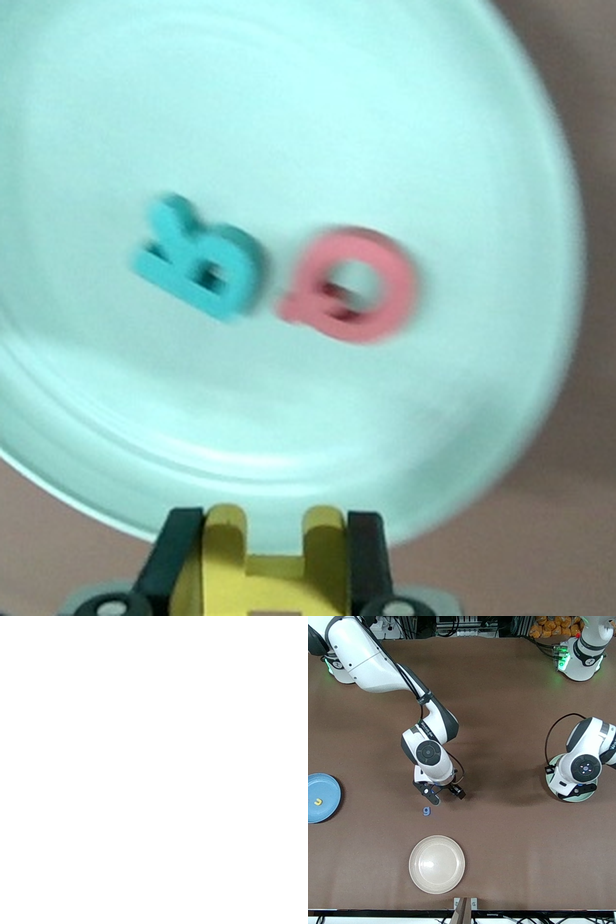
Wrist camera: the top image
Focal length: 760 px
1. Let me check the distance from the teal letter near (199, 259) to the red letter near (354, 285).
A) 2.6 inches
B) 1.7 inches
B) 1.7 inches
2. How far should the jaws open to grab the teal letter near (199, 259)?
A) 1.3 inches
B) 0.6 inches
A) 1.3 inches
